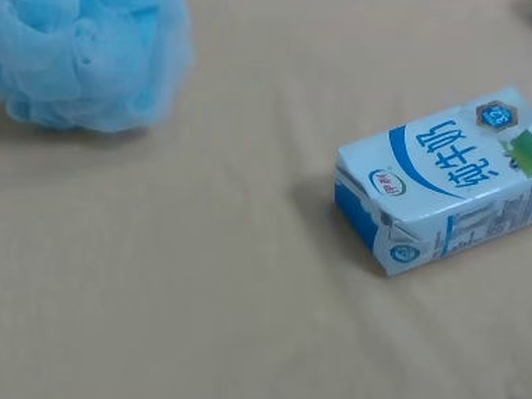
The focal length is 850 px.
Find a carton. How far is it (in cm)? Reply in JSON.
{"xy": [454, 181], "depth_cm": 43.0}
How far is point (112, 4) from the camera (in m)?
0.46
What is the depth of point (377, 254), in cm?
44.8
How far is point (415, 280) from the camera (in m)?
0.45
